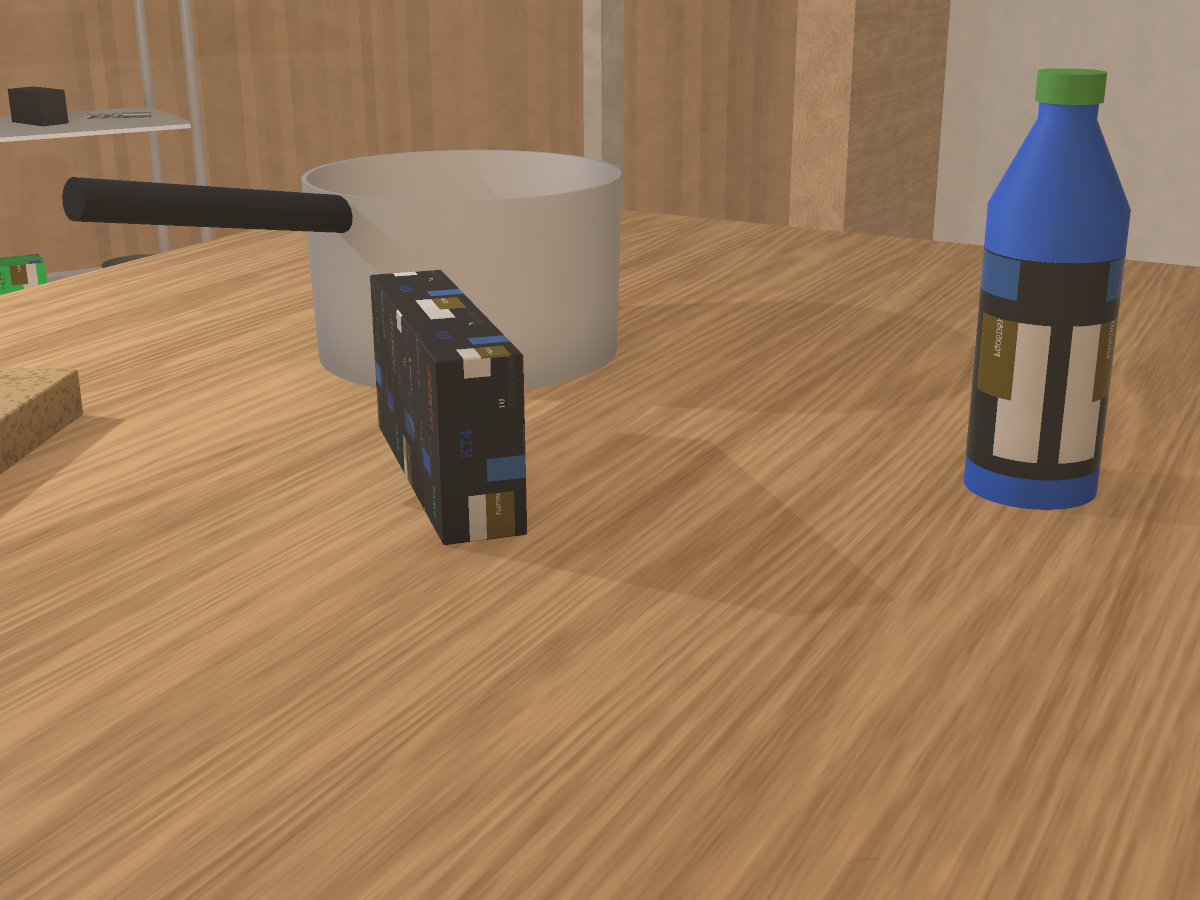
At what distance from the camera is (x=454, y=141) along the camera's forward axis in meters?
3.856

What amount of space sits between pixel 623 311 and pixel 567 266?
0.616ft

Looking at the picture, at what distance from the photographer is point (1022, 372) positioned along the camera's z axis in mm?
680

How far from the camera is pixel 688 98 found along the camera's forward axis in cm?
420.2

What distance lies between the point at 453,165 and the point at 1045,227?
47.9 centimetres

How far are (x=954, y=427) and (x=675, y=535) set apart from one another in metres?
0.220

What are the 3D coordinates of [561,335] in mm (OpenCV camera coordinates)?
(-23, -69, 882)

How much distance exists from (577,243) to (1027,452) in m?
0.306

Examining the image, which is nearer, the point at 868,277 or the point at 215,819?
the point at 215,819

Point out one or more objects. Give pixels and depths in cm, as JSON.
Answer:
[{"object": "bottle", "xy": [1049, 306], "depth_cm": 66.6}, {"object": "pot", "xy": [479, 245], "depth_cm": 84.0}]

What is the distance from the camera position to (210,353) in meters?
0.955

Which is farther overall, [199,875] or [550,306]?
[550,306]

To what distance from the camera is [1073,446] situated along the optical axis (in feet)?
2.260

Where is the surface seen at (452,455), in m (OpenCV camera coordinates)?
(-0.065, 0.002, 0.647)

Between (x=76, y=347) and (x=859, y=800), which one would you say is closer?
(x=859, y=800)

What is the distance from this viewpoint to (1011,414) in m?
0.689

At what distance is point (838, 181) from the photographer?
3.147m

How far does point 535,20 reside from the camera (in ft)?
12.723
